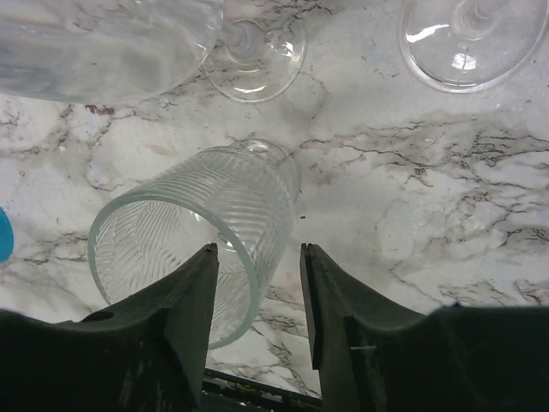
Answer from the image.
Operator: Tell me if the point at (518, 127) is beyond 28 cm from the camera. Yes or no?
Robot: no
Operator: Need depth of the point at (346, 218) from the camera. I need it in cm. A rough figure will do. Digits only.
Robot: 22
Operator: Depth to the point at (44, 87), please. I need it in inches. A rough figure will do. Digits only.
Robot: 10
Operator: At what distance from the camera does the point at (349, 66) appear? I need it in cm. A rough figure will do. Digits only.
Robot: 19
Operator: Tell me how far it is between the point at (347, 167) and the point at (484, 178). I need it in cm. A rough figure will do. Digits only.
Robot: 8
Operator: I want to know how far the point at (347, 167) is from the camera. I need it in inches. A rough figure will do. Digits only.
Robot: 8
